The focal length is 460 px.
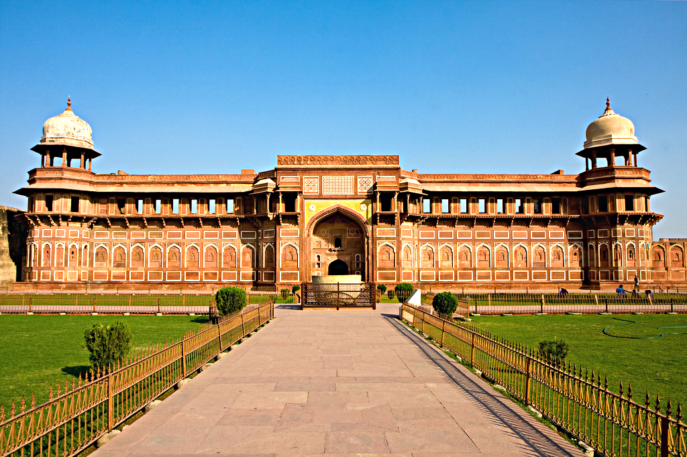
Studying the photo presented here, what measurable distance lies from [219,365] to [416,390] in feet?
12.2

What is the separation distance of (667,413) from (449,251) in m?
27.3

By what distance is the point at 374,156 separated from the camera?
29234mm

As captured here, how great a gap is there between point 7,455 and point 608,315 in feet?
64.1

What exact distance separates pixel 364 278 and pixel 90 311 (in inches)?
607

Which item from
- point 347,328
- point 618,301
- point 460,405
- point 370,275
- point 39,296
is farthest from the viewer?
point 370,275

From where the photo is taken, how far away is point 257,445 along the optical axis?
178 inches

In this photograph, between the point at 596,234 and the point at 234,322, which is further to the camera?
the point at 596,234

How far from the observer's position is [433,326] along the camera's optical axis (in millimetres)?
11539

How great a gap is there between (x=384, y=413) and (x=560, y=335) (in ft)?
29.2

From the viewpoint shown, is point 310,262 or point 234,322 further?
point 310,262

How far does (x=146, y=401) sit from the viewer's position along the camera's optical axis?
19.5 feet

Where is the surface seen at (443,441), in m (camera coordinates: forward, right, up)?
(4.67, 1.02, -2.17)

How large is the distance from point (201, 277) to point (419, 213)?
49.6 ft

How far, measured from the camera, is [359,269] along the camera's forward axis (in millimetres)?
29625

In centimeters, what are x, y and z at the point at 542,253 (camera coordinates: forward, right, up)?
(3097, 1341, -167)

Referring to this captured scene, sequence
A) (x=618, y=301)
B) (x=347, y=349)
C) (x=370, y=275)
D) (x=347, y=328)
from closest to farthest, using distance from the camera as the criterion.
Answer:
(x=347, y=349) < (x=347, y=328) < (x=618, y=301) < (x=370, y=275)

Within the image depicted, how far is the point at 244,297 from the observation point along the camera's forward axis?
15.4 meters

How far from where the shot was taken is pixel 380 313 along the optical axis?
1778 centimetres

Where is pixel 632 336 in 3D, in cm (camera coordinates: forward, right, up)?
(1245, 785, -293)

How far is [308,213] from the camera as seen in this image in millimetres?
28953

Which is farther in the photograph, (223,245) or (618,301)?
(223,245)

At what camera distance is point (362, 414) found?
5.50 meters
